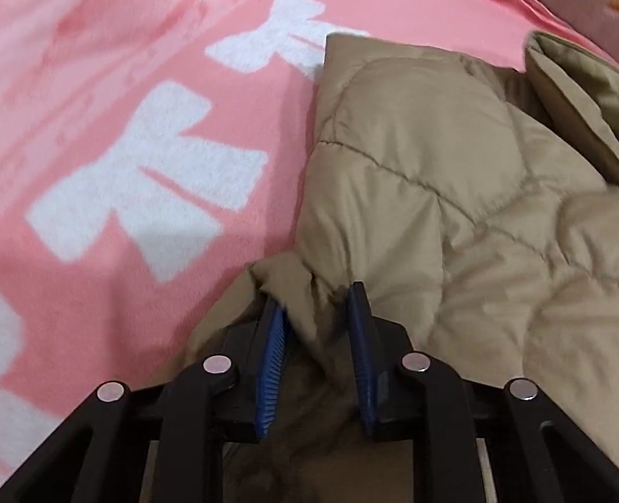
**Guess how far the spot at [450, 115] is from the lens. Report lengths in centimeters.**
14.1

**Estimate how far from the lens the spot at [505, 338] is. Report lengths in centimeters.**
10.3

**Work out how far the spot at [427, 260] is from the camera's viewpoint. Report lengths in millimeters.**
120

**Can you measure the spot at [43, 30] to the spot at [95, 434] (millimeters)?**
287

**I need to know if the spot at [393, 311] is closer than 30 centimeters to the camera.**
yes

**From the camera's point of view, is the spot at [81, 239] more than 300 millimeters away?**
no

